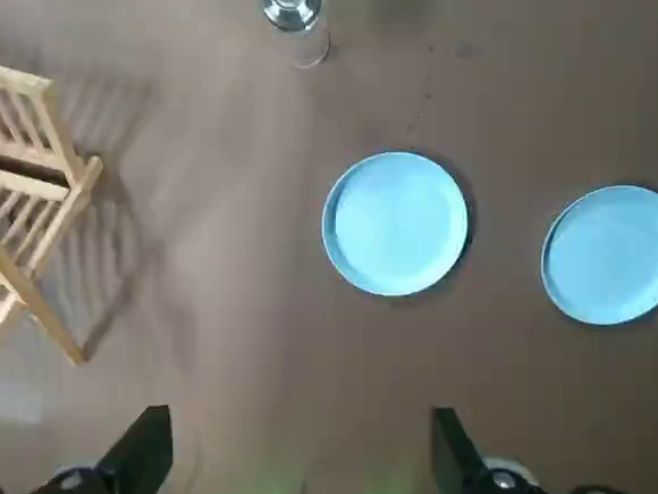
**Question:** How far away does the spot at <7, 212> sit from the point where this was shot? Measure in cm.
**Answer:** 56.4

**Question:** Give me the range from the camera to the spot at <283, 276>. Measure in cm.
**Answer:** 59.5

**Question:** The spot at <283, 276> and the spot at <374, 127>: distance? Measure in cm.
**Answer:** 22.8

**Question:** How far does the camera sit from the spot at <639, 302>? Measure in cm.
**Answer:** 59.1

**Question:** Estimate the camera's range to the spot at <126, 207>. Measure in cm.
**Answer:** 57.9

